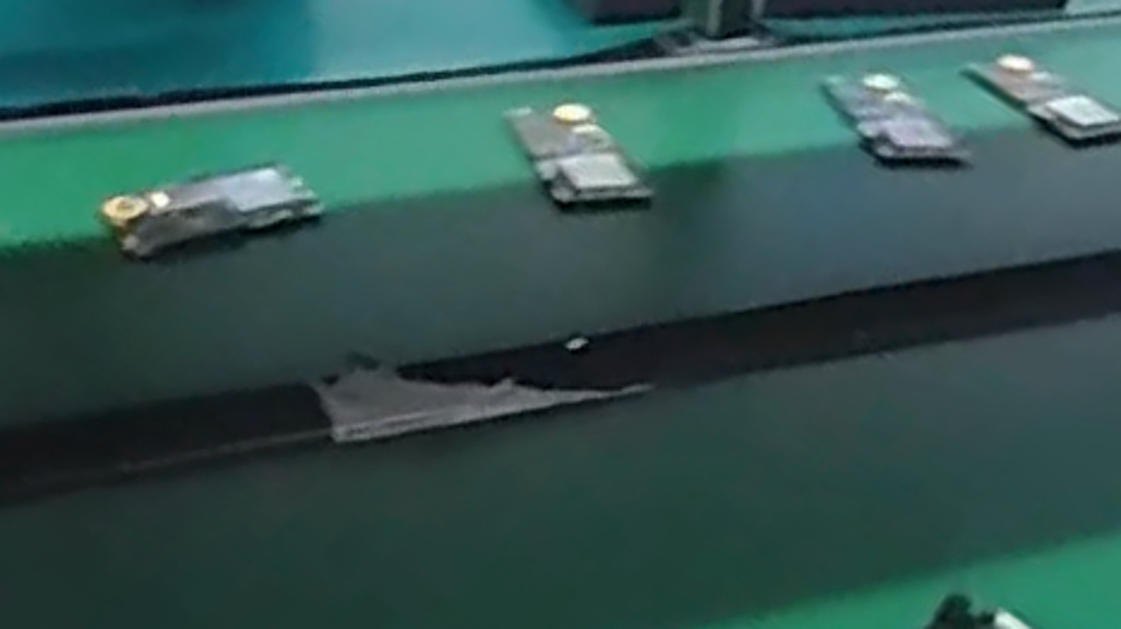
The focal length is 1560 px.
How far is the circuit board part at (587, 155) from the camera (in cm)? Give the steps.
Opposite edges: (507, 115), (651, 197)
Actual size: about 11.0 cm
Apparent size = sqrt((651 - 507)^2 + (197 - 115)^2) = 166 px
Depth = focal length * actual size / apparent size = 1560 * 11.0 / 166 = 103.4 cm
